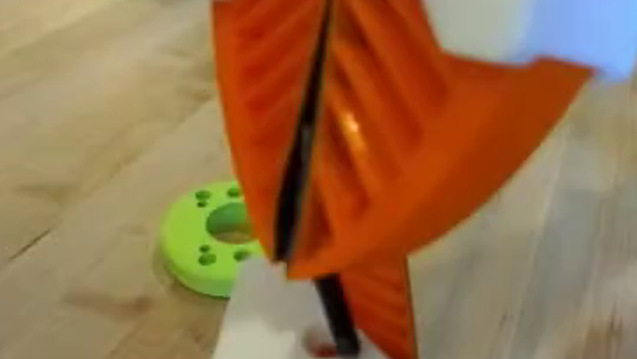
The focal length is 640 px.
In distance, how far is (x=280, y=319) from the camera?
16.5 centimetres

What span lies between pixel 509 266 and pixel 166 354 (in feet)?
0.687

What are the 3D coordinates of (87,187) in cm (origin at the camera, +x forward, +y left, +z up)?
(45.0, 15.1, -0.5)

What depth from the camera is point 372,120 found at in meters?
0.116

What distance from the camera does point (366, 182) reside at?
117mm

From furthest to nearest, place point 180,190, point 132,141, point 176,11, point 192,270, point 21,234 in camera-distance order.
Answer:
point 176,11 → point 132,141 → point 180,190 → point 21,234 → point 192,270

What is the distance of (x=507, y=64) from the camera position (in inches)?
3.58

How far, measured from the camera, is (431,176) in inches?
4.20

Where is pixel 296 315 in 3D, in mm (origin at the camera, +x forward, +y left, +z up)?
(165, 5, -35)

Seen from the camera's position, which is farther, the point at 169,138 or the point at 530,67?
the point at 169,138

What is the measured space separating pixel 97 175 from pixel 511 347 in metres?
0.296

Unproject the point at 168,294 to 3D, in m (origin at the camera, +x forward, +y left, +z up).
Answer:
(0.375, 0.083, -0.065)

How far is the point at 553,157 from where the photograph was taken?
0.495 metres

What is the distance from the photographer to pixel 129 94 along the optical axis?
1.793 ft

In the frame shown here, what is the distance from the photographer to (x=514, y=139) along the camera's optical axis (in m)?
0.105

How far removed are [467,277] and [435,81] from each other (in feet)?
0.991

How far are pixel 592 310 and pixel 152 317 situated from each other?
254mm

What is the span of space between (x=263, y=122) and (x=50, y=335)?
259 millimetres

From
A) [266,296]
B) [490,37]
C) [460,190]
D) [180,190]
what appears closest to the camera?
[490,37]

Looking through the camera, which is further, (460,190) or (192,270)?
(192,270)

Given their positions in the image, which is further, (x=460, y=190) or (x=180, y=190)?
(x=180, y=190)

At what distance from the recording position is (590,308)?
1.213 ft

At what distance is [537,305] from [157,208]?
0.816ft
